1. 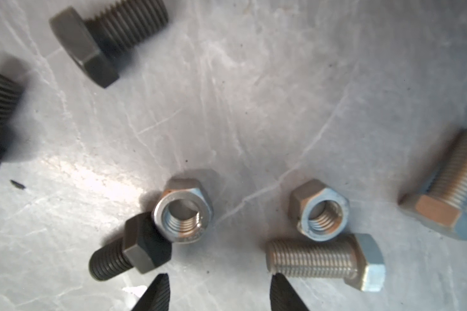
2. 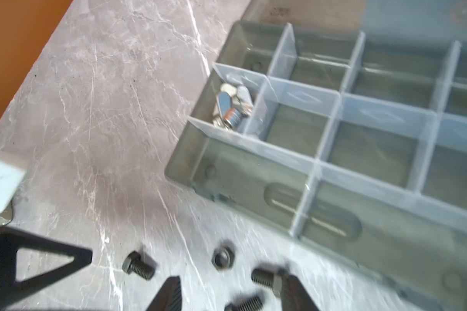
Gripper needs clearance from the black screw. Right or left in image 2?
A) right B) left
A) right
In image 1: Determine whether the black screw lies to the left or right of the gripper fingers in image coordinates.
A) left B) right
A) left
